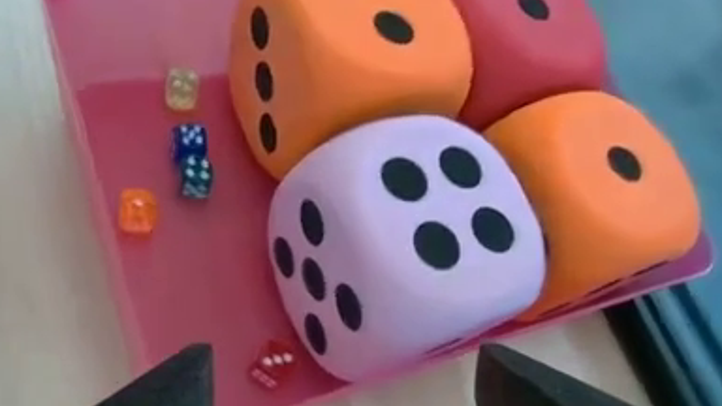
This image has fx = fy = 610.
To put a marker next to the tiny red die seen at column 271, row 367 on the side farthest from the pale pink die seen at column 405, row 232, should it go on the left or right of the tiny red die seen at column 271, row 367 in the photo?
left
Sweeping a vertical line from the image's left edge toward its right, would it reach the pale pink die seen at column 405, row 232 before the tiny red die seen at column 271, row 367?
no
